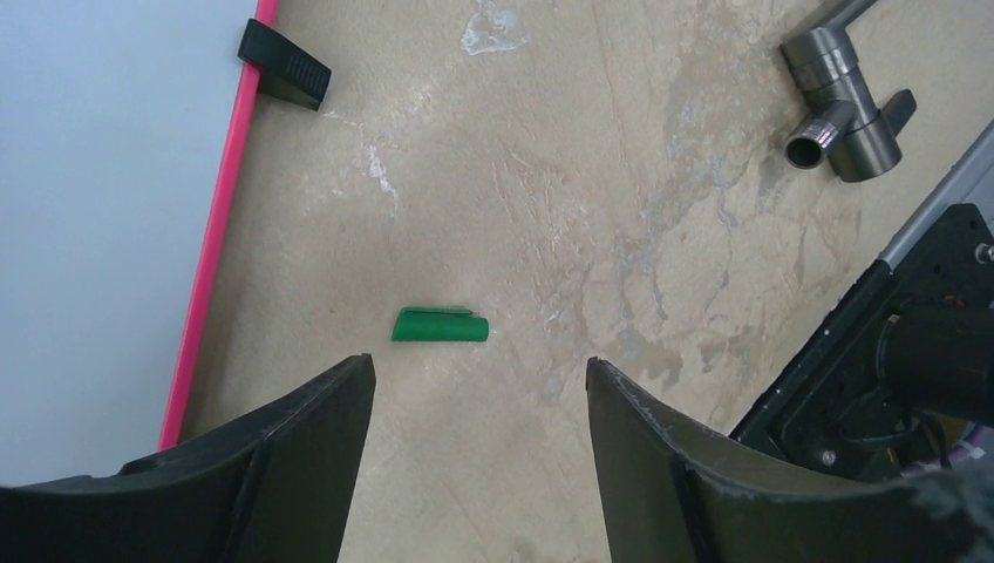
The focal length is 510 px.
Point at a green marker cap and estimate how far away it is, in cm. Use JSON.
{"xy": [441, 327], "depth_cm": 22.0}
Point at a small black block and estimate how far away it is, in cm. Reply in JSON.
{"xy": [284, 65], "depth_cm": 17.0}
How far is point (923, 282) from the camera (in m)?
0.311
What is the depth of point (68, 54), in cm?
13.3
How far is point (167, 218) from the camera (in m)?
0.158
